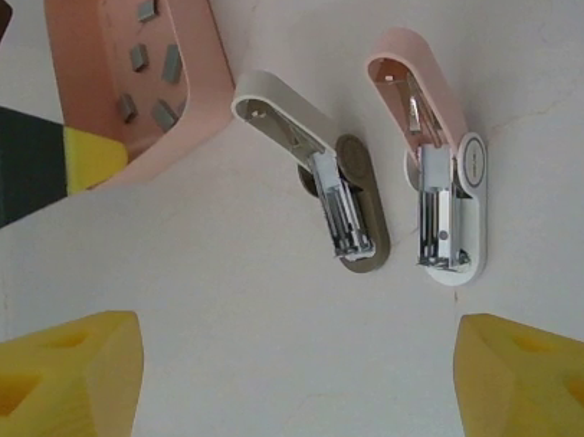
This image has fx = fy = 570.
Looking at the image, is the pink stapler at x=430, y=158 situated on the gripper's left or right? Use a full sentence.
=> In this image, the pink stapler at x=430, y=158 sits on the gripper's right.
How far should I advance the hand so its fingertips are level with the pink stapler at x=430, y=158? Use a full sentence.
=> Projected onto the approach axis, the distance from the fingertips to the pink stapler at x=430, y=158 comes to 14.1cm.
